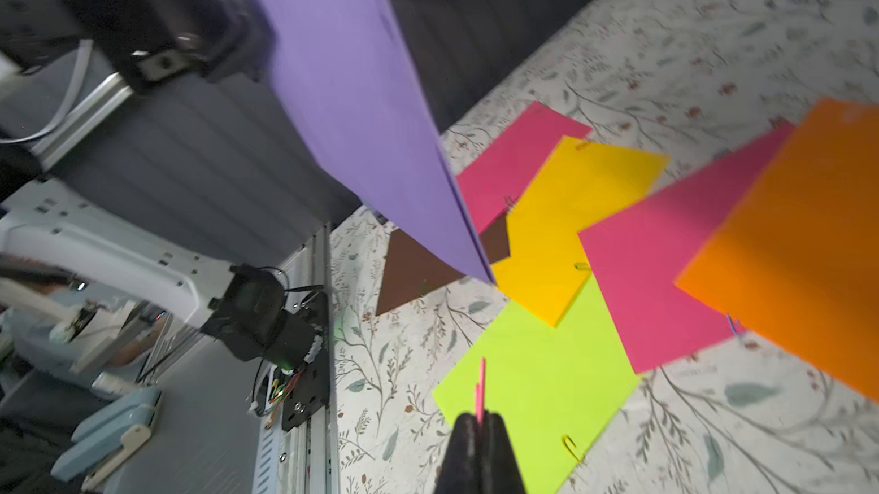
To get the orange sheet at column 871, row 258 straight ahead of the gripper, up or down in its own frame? Down
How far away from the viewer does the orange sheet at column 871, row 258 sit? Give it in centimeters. Approx. 25.1 cm
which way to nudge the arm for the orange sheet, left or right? Right
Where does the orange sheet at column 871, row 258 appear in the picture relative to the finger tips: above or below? Above
